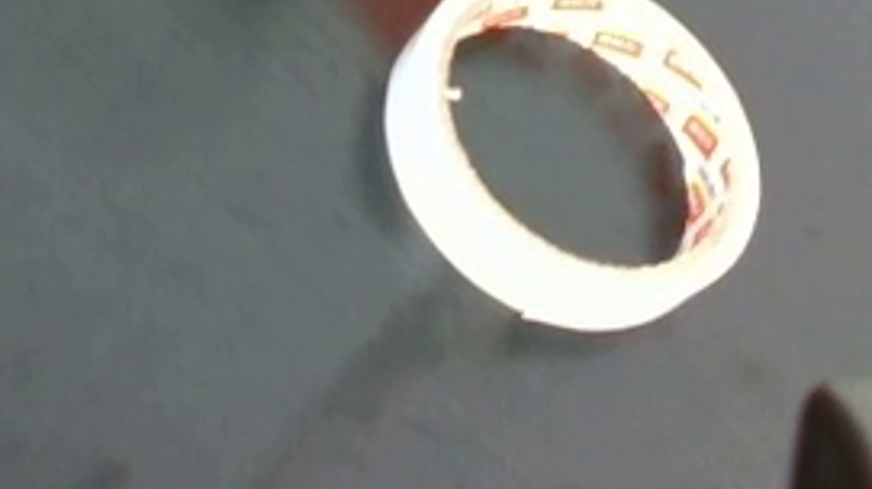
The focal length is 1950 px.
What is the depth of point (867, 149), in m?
0.543
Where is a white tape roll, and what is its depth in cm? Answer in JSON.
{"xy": [567, 291], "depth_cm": 47.1}
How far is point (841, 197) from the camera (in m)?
0.531
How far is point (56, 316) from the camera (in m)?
0.429
